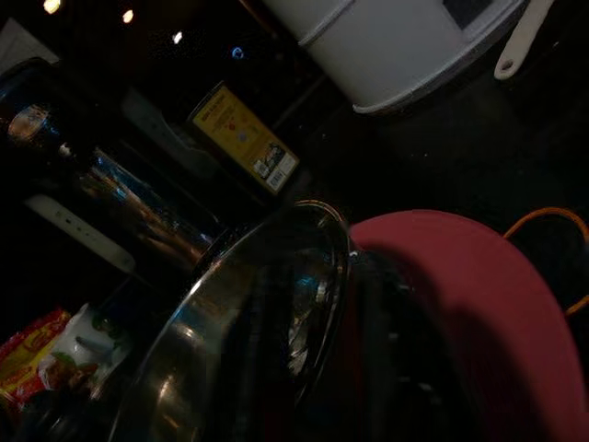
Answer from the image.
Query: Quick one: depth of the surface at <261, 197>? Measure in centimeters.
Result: 46.1cm
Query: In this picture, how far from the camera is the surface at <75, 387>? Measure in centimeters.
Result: 48.0cm
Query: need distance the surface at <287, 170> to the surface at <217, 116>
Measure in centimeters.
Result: 11.6cm
